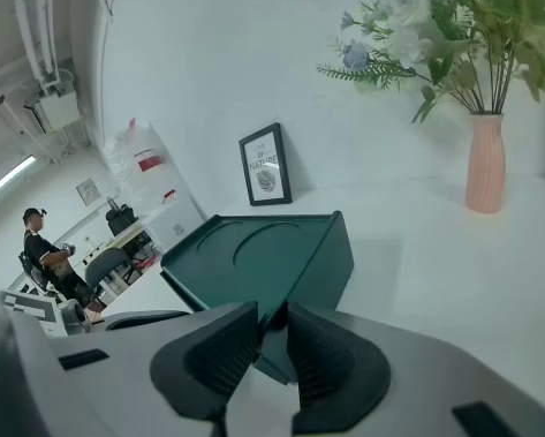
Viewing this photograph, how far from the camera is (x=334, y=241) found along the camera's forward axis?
154mm

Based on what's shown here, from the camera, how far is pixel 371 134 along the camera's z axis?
0.30 meters

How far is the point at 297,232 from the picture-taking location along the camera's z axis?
172 millimetres

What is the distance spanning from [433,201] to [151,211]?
3.684 feet

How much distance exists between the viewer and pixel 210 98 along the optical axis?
1.540ft

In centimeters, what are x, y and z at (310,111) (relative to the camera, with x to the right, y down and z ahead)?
(8.3, -23.3, 34.1)

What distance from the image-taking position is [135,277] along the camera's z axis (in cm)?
230.6

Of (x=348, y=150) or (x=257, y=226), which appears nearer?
(x=257, y=226)

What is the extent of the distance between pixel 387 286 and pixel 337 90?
34.6 cm

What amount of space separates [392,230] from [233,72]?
0.51 metres

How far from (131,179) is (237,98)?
718 millimetres

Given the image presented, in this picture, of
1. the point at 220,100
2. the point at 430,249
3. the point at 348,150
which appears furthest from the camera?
the point at 220,100

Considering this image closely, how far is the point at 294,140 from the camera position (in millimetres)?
405

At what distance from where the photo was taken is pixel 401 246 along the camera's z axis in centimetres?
18.6

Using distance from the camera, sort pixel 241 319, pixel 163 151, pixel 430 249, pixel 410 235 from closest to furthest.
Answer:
pixel 241 319
pixel 430 249
pixel 410 235
pixel 163 151

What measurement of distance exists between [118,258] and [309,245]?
1.71 meters

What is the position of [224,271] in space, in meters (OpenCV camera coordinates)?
(-0.047, 0.052, 0.164)

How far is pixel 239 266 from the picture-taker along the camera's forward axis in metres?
0.16

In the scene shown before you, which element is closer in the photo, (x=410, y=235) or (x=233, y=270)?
(x=233, y=270)

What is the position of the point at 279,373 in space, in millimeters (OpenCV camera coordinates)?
(5, 115, 106)

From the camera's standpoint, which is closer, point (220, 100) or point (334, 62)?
point (334, 62)

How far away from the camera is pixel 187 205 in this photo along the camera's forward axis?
91.6cm

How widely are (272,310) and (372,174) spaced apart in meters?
0.35
